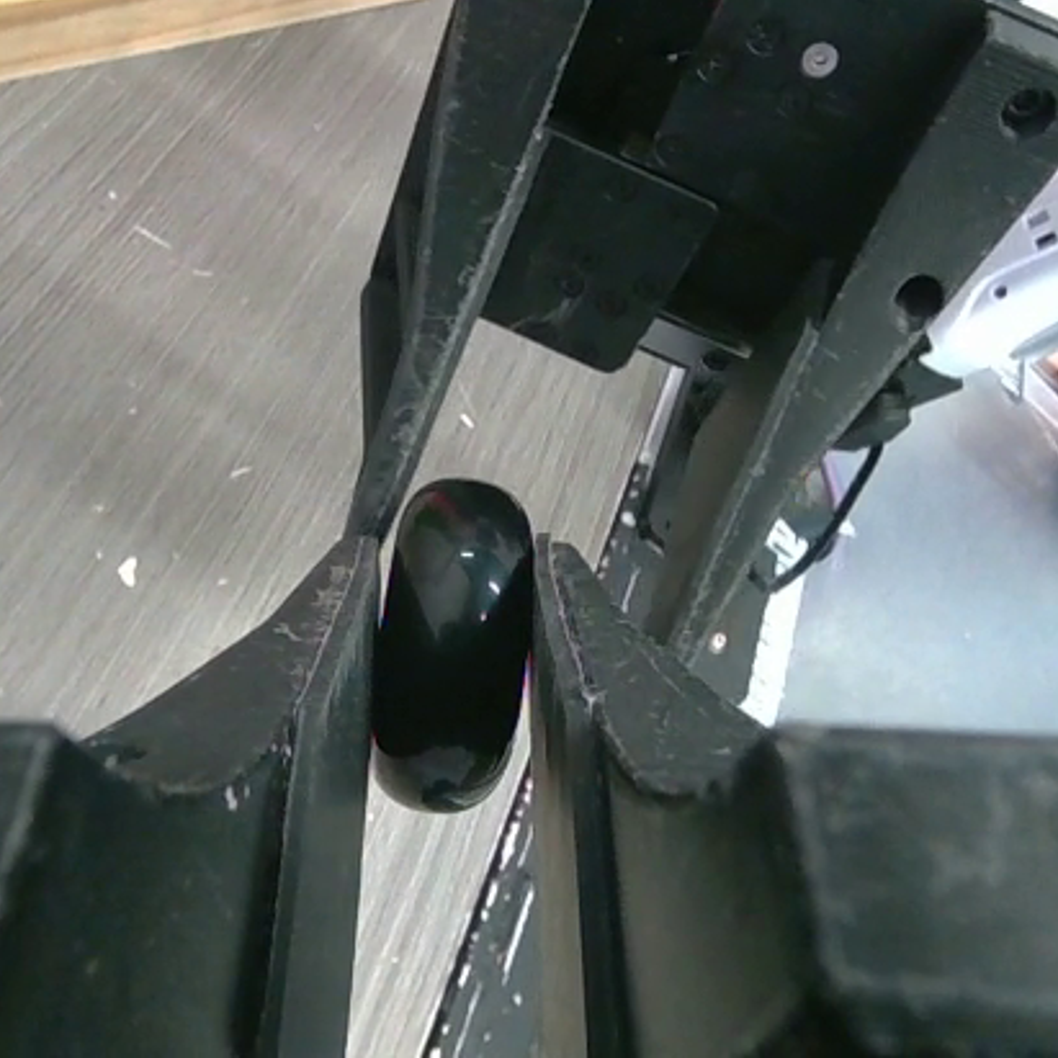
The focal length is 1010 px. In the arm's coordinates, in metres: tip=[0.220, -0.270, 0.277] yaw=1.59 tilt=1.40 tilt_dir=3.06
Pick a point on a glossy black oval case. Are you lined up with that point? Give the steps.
Glossy black oval case: pixel (451, 649)
Where the gripper would land, going straight down: (441, 559)
Offset right in the picture ≈ -0.006 m
Offset up in the picture ≈ -0.019 m
Picture right, in the arm's axes = (cos(yaw), sin(yaw)) = (cos(1.59), sin(1.59)) = (-0.019, 1.000)
Picture up, in the arm's axes = (-sin(yaw), cos(yaw)) = (-1.000, -0.019)
Move = offset right × picture right + offset up × picture up = -0.006 × (-0.019, 1.000) + (-0.019) × (-1.000, -0.019) = (0.019, -0.006) m
New position = tip + move = (0.220, -0.270) + (0.019, -0.006) = (0.239, -0.276) m
Distance to move = √(0.019² + (-0.006)²) = 0.01992 m
Lined up (within 0.02 m)? 0.01992 < 0.02, so yes
